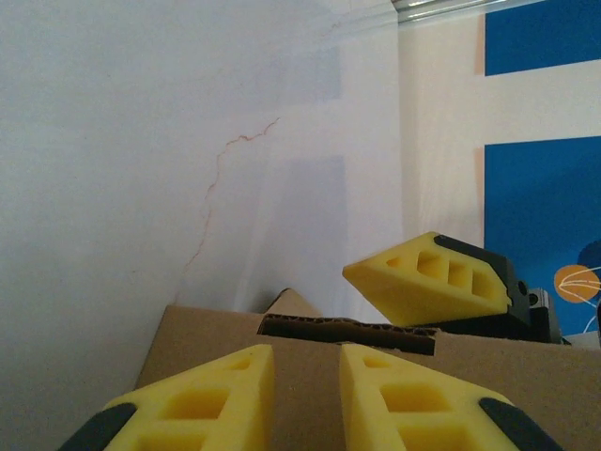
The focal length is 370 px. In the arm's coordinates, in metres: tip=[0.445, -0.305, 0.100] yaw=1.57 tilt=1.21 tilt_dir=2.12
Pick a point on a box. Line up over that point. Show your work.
Box: at (551, 381)
Where the gripper would land: (99, 335)
Offset right in the image ≈ 0.025 m
Offset up in the image ≈ -0.005 m
Image right, in the arm's axes = (cos(yaw), sin(yaw)) = (cos(1.57), sin(1.57)) = (0.001, 1.000)
Image up, in the arm's axes = (-sin(yaw), cos(yaw)) = (-1.000, 0.001)
Move = offset right × image right + offset up × image up = 0.025 × (0.001, 1.000) + (-0.005) × (-1.000, 0.001) = (0.005, 0.025) m
Target = tip + move = (0.445, -0.305) + (0.005, 0.025) = (0.450, -0.280) m
Length of the move = √(0.005² + 0.025²) = 0.025 m
Already lined up (within 0.02 m)? 0.025 ≥ 0.02, so no
